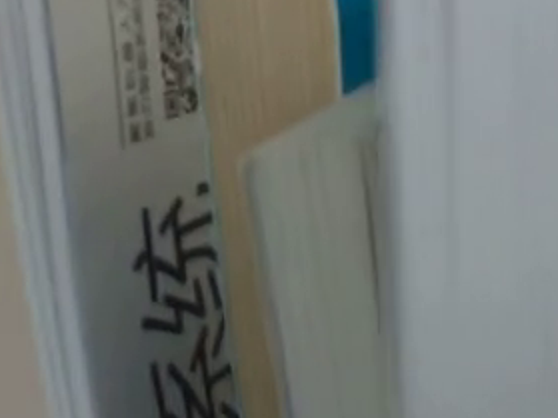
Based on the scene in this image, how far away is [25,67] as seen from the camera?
15.3cm

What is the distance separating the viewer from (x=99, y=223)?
0.158 metres

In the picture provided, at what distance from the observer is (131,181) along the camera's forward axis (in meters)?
0.164

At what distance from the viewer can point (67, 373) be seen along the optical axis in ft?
0.524

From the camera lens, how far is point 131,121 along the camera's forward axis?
163mm

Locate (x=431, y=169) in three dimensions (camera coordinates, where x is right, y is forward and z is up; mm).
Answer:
(10, 80, 3)

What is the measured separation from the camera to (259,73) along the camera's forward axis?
0.169 metres

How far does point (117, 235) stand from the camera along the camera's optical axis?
0.161m

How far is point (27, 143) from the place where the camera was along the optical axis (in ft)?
0.509

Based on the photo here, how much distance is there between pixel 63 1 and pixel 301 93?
0.114 ft

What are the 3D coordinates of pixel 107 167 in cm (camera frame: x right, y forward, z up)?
(-2.3, 15.9, 0.6)

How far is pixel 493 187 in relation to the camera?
8.0 cm

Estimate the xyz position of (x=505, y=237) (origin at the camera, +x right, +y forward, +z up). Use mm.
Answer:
(15, 81, -2)

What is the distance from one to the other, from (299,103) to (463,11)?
0.088 m
